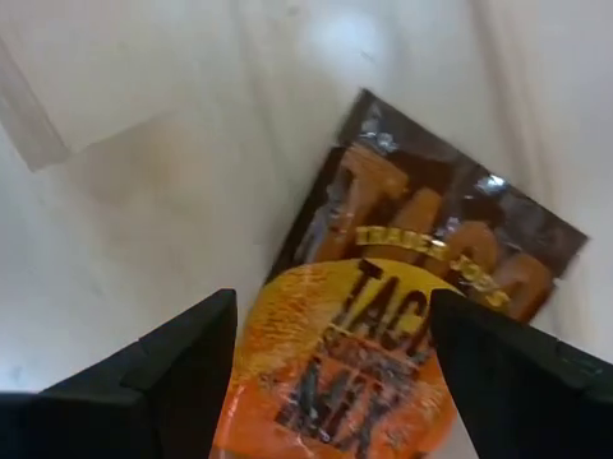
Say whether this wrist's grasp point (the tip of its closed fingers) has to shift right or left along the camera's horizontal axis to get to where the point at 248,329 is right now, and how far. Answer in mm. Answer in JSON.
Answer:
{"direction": "left", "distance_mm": 24}

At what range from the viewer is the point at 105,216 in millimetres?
112

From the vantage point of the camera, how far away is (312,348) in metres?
0.115

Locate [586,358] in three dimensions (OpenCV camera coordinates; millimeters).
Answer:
(46, 21, 68)

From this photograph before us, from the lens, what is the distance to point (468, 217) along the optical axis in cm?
11.1

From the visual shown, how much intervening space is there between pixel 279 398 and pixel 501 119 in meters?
0.098

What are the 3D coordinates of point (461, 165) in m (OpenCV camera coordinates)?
(0.041, -0.017, 0.109)

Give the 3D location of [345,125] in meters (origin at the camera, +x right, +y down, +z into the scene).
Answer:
(0.010, -0.027, 0.108)

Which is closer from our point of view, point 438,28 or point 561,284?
point 438,28

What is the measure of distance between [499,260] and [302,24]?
0.266ft

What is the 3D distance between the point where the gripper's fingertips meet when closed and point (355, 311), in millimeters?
7

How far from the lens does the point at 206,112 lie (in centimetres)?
10.5

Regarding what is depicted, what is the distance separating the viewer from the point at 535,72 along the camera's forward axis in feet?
0.349

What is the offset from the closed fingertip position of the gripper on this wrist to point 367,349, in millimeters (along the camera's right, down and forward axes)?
(9, 14, 7)

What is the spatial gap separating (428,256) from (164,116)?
3.07 inches

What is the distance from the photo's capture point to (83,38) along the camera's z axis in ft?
0.323

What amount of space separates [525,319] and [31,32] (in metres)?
0.153

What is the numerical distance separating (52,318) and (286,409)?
0.243 feet

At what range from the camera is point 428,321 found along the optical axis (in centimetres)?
11.5

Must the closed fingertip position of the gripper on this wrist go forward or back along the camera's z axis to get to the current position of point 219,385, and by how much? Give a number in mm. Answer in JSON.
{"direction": "back", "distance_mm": 21}

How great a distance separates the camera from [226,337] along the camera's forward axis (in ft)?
0.305

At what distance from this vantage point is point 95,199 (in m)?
0.110

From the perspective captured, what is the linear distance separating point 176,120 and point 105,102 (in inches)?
0.72
